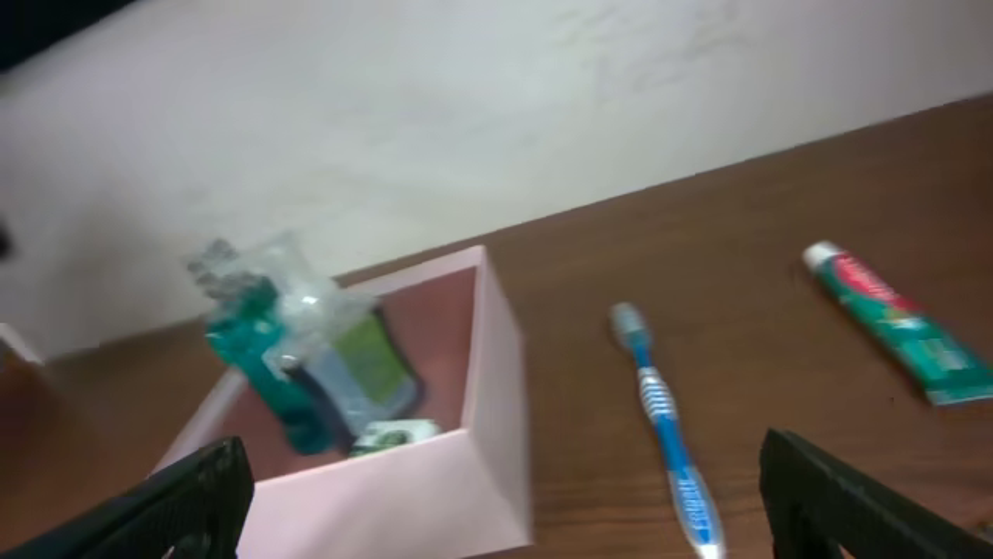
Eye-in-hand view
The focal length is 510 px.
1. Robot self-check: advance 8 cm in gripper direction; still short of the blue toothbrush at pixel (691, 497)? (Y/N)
Y
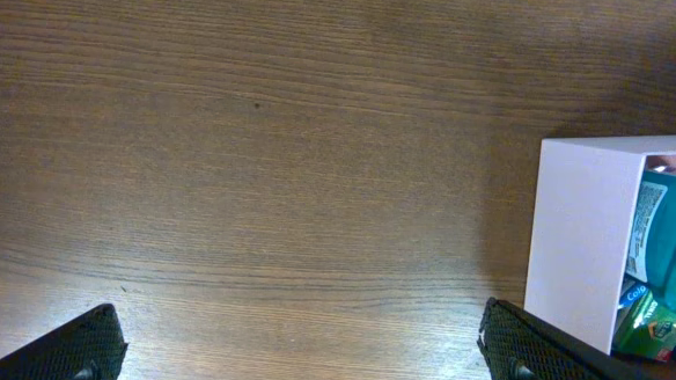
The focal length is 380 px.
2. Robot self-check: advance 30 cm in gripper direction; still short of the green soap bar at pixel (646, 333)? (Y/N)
N
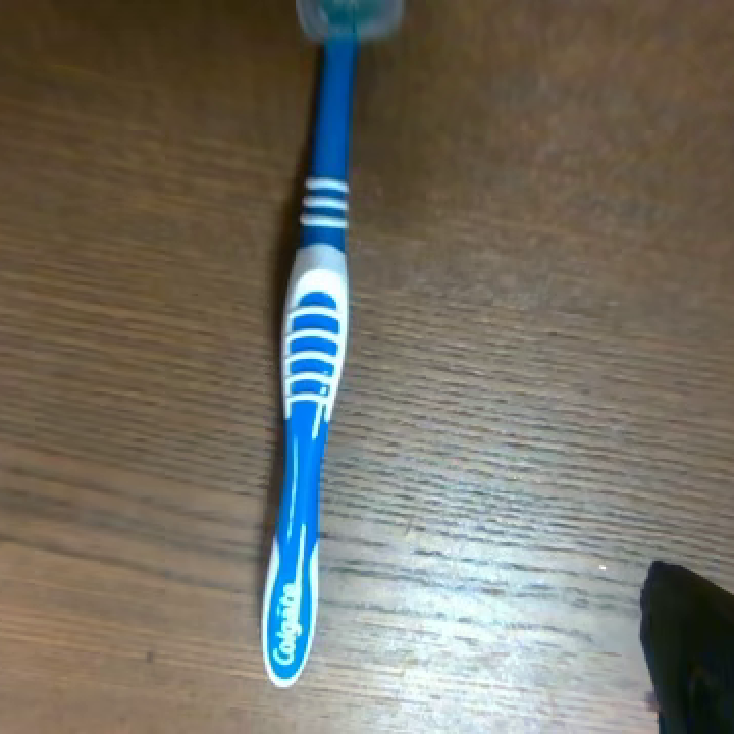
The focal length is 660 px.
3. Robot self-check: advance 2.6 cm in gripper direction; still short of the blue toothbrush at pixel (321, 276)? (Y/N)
Y
